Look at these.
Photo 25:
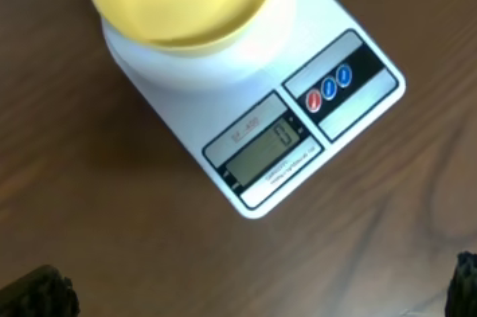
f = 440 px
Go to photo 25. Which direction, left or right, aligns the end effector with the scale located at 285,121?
right

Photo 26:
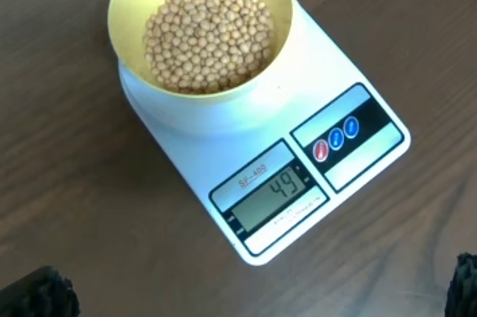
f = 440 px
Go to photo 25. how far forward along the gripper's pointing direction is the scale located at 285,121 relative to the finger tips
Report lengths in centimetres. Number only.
20.9

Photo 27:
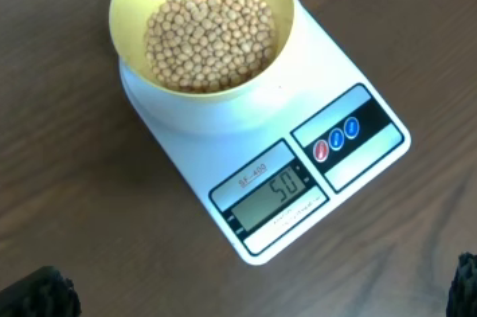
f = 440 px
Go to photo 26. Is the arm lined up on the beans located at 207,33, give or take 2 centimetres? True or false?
false

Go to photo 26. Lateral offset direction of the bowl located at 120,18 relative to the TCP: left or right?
left

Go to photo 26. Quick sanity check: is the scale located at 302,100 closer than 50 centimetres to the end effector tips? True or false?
true

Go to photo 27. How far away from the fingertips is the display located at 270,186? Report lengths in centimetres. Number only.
21.4

